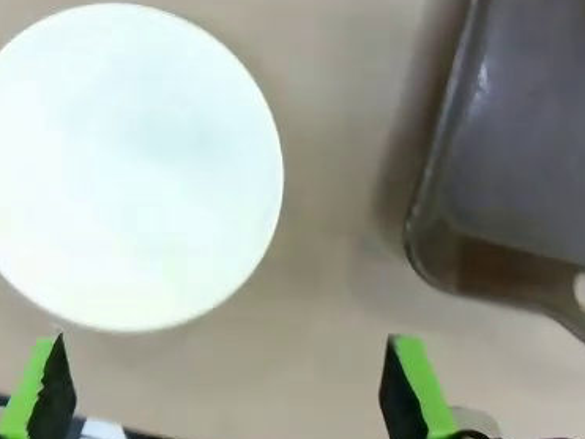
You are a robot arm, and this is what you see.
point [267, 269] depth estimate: 24.8 centimeters.
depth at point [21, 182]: 17.6 centimeters.
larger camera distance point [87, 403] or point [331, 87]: Point [87, 403].
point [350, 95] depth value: 22.5 centimeters.
